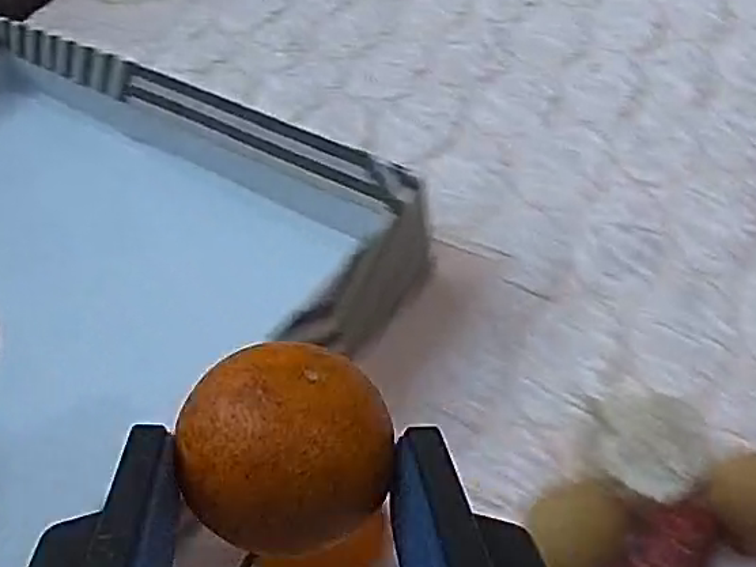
Q1. Does the width of the brown fruit at [280, 438] exceed 2.9 in?
A: No
B: Yes
A1. A: No

Q2. For this image, determine the depth of the brown fruit at [280, 438].
A: 1.2 in
B: 4.4 in
C: 8.2 in
D: 2.3 in
A2. B: 4.4 in

